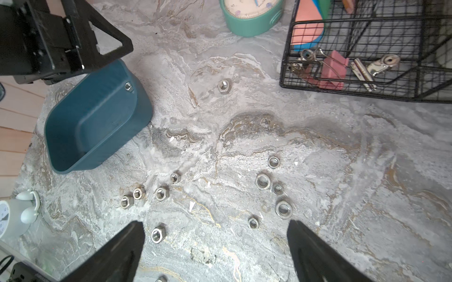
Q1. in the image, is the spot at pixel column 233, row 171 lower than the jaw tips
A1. no

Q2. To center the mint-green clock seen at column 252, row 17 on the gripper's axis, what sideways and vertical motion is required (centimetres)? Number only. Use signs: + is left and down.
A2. [-6.3, -14.7]

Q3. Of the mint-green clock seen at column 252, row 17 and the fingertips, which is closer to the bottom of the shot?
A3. the fingertips

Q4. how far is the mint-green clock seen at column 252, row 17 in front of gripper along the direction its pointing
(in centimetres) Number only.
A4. 29.9

